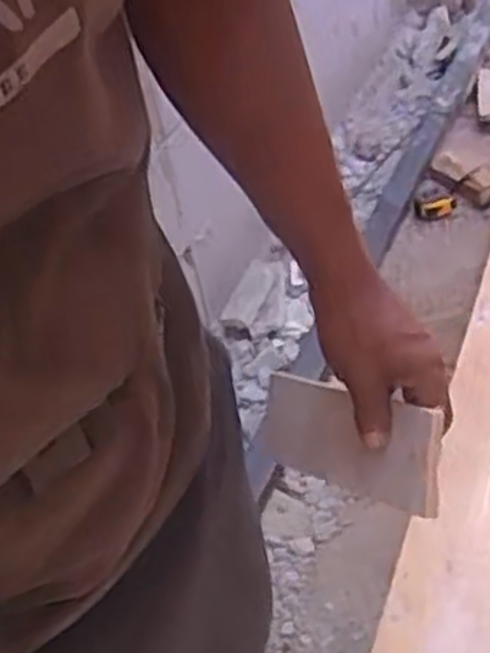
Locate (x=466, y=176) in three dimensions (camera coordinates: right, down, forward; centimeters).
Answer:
(46.2, -31.1, 195.5)

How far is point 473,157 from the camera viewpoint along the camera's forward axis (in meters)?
2.00

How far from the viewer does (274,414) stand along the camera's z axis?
2.309 ft

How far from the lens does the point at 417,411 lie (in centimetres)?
59.7

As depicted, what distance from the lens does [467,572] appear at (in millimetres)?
1209

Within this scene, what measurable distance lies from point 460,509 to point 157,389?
2.976 feet

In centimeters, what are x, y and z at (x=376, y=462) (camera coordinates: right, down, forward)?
(8.9, 9.1, 62.4)

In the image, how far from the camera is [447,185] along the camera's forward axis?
1955mm

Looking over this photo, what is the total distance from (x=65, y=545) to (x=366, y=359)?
221mm

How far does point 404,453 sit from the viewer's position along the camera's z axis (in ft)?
1.98

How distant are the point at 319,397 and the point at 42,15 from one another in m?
0.44

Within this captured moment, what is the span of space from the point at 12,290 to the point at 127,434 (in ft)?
0.41

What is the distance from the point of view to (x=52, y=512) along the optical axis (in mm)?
431

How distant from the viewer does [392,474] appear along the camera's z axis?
609mm

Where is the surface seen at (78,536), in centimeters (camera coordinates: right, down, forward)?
(-8.0, 10.1, 45.0)

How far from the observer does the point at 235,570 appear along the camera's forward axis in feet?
2.33

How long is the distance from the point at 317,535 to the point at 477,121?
116.7cm

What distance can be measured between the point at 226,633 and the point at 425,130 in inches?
67.79
